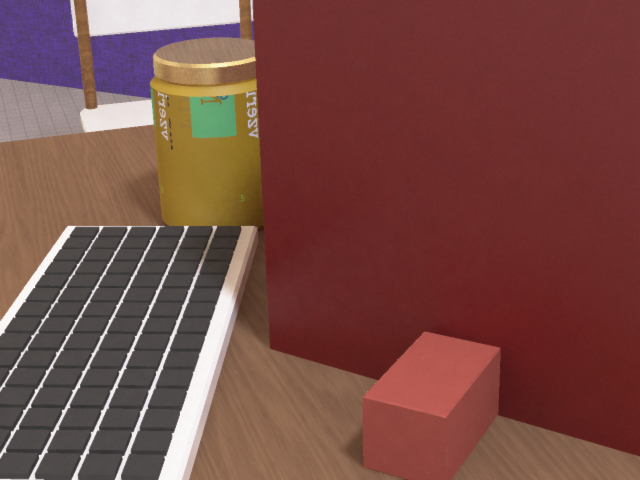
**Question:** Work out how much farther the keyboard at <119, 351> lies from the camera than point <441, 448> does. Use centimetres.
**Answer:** 10.0 centimetres

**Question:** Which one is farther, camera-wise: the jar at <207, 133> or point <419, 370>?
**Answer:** the jar at <207, 133>

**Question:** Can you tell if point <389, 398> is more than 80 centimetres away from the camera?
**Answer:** no

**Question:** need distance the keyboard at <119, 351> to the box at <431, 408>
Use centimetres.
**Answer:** 18.4 centimetres

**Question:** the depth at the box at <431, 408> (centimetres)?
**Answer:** 49.4 centimetres

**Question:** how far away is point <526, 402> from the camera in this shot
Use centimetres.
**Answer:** 54.7 centimetres

